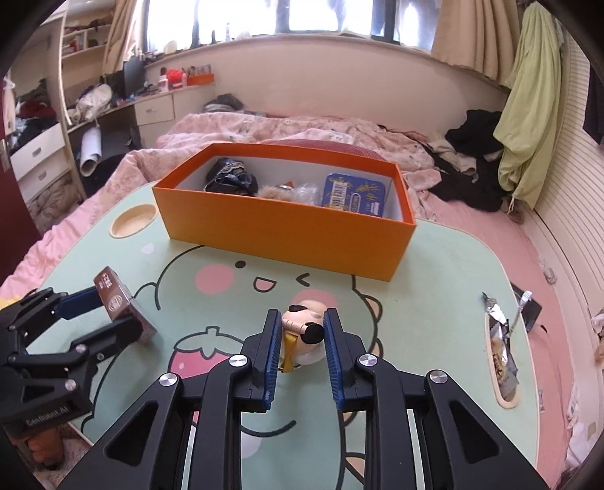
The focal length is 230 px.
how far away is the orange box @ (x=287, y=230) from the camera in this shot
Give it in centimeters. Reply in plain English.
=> The distance from the camera to the orange box @ (x=287, y=230) is 18.4 centimetres.
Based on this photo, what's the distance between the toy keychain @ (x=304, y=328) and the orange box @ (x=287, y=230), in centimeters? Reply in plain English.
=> Taking depth into account, the toy keychain @ (x=304, y=328) and the orange box @ (x=287, y=230) are 9.2 centimetres apart.
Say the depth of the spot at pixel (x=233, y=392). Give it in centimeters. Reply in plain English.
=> The estimated depth of the spot at pixel (x=233, y=392) from the camera is 6.3 centimetres.
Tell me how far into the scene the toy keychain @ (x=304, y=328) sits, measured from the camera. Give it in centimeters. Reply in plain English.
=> The camera sees the toy keychain @ (x=304, y=328) at a depth of 11.3 centimetres.
